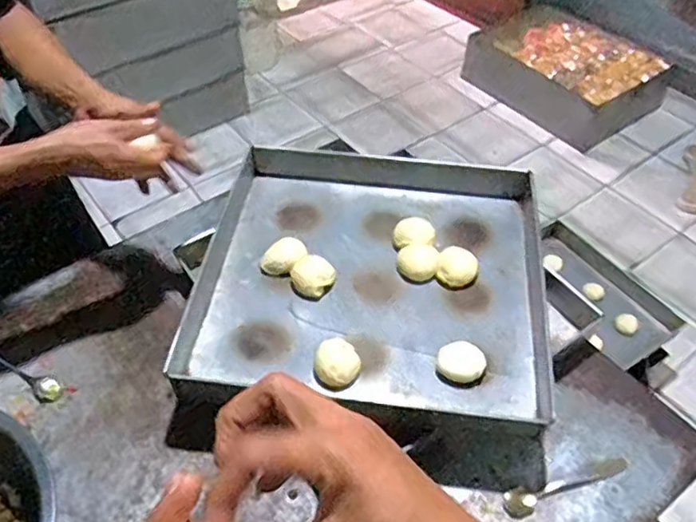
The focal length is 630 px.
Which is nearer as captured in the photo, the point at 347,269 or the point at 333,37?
the point at 347,269

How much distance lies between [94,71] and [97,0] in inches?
9.08

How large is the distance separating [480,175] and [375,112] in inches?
62.92

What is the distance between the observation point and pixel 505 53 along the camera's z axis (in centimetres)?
248.3

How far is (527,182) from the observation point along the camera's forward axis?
99.9 centimetres

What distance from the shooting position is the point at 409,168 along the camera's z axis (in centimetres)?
104.4

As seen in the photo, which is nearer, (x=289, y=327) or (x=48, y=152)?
(x=48, y=152)

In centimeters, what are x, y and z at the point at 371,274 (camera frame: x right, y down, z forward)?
(3.4, 1.9, 92.1)

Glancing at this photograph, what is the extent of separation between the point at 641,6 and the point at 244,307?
2.222 meters

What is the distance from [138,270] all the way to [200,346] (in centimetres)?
22.2

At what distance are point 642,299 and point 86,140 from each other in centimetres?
144.9

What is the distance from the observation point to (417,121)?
8.288ft

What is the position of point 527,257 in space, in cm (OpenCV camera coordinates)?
(26.4, -0.5, 92.9)

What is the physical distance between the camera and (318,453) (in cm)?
29.6

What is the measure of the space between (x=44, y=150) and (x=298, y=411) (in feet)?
1.853

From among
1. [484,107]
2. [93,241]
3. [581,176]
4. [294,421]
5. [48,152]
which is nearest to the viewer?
[294,421]

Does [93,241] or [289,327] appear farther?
[93,241]

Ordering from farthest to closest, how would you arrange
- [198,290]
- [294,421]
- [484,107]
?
[484,107], [198,290], [294,421]

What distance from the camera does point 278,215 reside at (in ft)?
3.304

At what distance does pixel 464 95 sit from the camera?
2716mm

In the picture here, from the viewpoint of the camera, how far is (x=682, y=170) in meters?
2.296

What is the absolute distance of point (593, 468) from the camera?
2.589 ft

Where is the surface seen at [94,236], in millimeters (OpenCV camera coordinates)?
(-456, -44, 1139)
